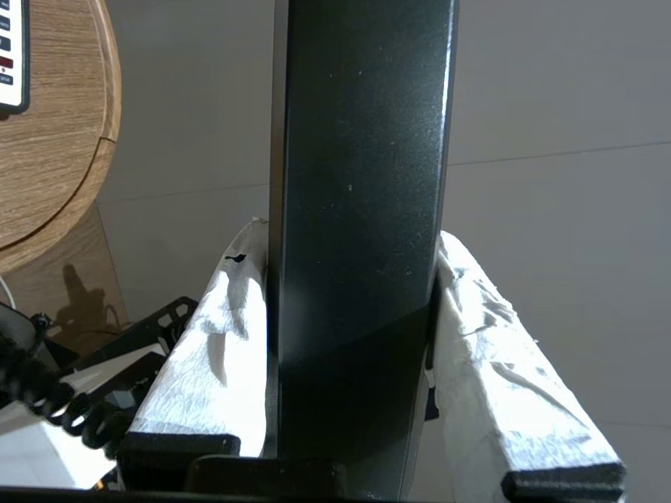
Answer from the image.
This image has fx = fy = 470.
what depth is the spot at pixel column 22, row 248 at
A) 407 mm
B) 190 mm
A)
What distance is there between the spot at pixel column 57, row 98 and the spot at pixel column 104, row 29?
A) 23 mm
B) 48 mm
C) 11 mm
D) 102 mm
D)
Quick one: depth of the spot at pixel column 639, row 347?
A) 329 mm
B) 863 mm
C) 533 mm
B)
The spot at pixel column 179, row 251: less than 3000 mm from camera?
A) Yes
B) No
A)
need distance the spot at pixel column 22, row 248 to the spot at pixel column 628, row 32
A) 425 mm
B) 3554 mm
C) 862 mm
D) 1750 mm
C)
